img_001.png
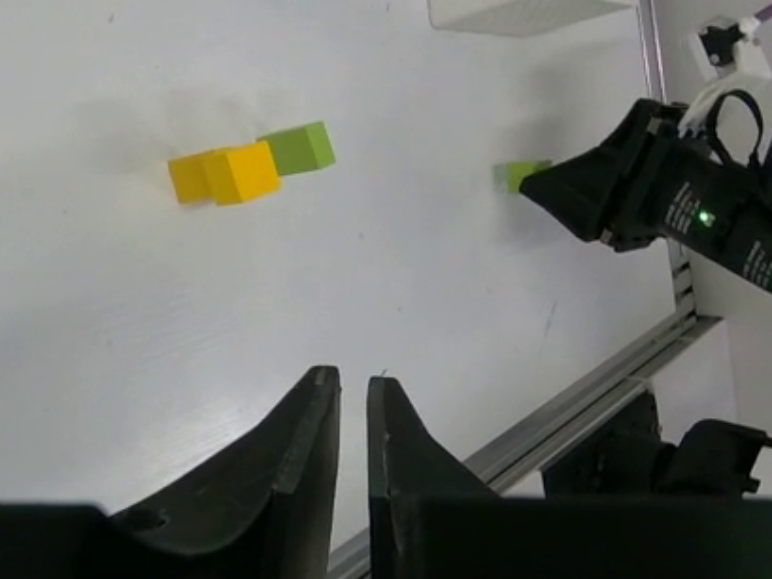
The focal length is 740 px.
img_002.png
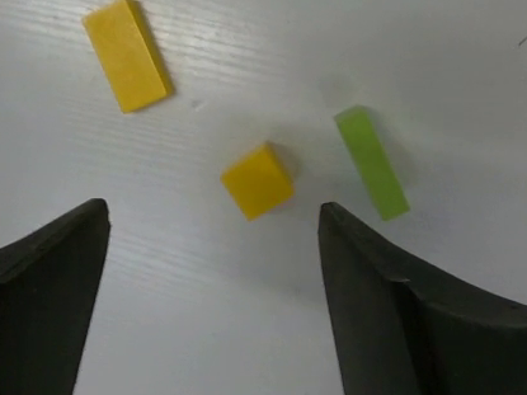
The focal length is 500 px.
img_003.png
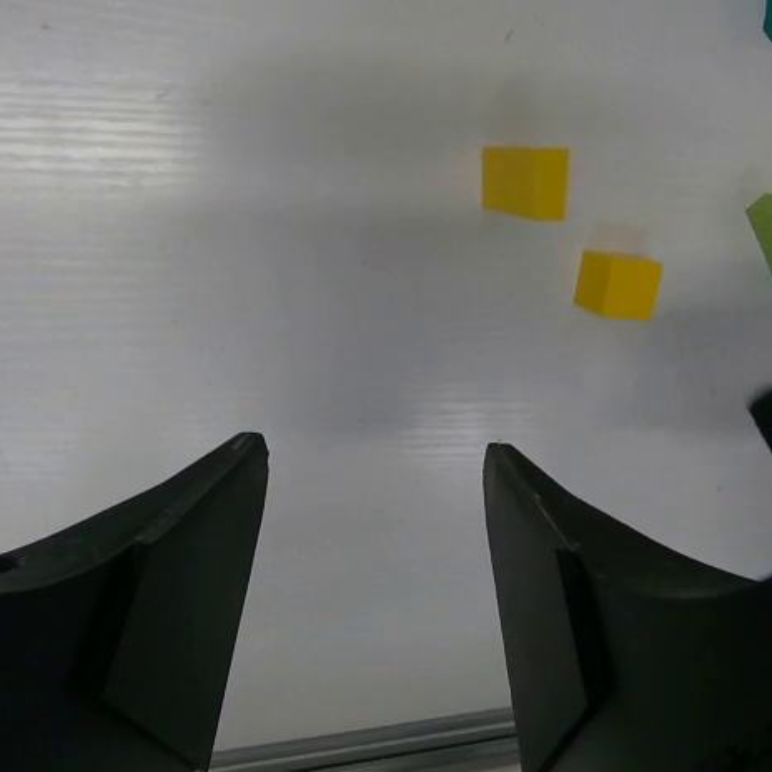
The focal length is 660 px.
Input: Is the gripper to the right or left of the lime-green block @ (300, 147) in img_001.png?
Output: Right.
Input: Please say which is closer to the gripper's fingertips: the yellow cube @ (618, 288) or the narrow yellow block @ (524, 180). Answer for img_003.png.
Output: The narrow yellow block.
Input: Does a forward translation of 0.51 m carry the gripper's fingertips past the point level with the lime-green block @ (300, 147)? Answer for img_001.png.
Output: Yes.
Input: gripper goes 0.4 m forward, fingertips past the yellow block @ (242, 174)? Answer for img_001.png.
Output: Yes.
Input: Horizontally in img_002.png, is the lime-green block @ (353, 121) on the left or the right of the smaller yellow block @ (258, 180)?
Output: Right.
